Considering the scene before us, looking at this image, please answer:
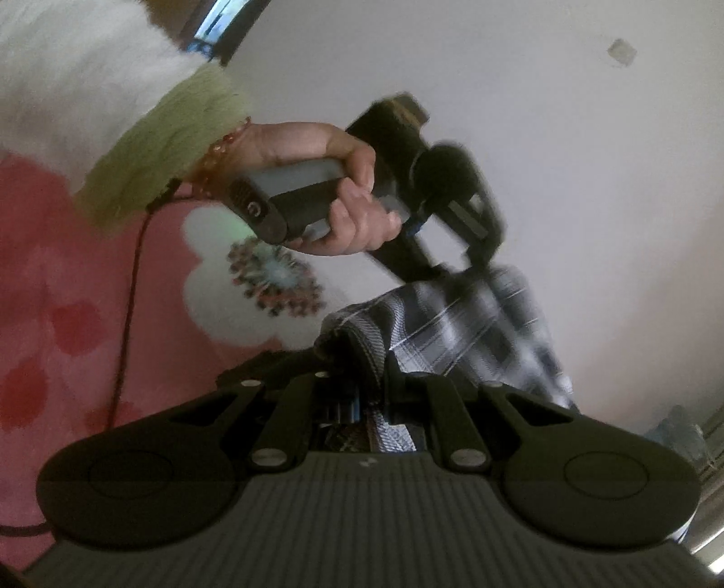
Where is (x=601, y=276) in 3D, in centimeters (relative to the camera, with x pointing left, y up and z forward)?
(-70.8, 3.4, 85.2)

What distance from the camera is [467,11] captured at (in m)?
0.873

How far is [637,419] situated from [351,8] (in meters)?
1.908

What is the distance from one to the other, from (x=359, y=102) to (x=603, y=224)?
37.08 inches

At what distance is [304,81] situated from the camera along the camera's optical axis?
4.013ft

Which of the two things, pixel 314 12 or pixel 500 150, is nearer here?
pixel 500 150

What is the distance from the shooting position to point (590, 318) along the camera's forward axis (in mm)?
882

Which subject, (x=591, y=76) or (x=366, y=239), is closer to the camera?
(x=366, y=239)

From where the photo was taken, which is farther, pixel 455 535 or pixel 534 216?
pixel 534 216

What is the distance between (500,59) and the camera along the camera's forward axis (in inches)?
34.38

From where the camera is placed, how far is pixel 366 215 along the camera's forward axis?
220 mm

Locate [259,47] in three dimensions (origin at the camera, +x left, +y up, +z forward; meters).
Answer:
(0.543, 1.199, 1.314)

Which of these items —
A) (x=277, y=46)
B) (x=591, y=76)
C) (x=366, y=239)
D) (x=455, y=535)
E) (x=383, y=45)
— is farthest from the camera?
(x=277, y=46)

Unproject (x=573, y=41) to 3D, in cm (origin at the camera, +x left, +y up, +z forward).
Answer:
(-68.2, 81.8, 74.1)

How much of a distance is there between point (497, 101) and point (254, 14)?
1.349 metres

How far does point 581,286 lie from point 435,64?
34.67 inches

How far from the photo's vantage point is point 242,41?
1368 mm

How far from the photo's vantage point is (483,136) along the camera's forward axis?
0.960 metres

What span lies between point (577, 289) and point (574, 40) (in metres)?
0.851

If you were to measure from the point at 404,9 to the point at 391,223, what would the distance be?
1.261 meters

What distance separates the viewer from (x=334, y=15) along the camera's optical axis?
1103 millimetres

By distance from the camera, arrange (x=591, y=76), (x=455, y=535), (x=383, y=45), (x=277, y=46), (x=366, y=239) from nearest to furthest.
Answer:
(x=455, y=535)
(x=366, y=239)
(x=591, y=76)
(x=383, y=45)
(x=277, y=46)

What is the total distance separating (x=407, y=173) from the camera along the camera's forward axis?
239 mm
